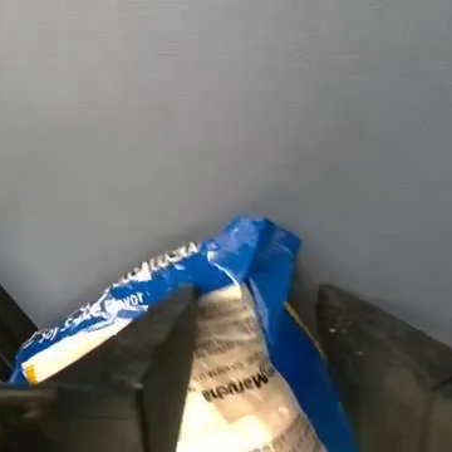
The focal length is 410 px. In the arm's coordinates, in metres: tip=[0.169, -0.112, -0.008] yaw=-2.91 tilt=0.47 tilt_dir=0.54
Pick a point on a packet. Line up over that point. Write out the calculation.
Packet: pixel (261, 401)
Going straight down, the gripper lands at: (259, 300)
Gap right in the image ≈ 0.010 m
Gap up in the image ≈ -0.011 m
Image right, in the arm's axes = (cos(yaw), sin(yaw)) = (cos(-2.91), sin(-2.91)) = (-0.973, -0.230)
Image up, in the arm's axes = (-sin(yaw), cos(yaw)) = (0.230, -0.973)
Move = gap right × image right + gap up × image up = 0.010 × (-0.973, -0.230) + (-0.011) × (0.230, -0.973) = (-0.012, 0.008) m
Goal = tip + move = (0.169, -0.112) + (-0.012, 0.008) = (0.157, -0.104) m
Distance to move = √((-0.012)² + 0.008²) = 0.014 m
Lined up before moving (within 0.02 m)? 0.014 < 0.02, so yes
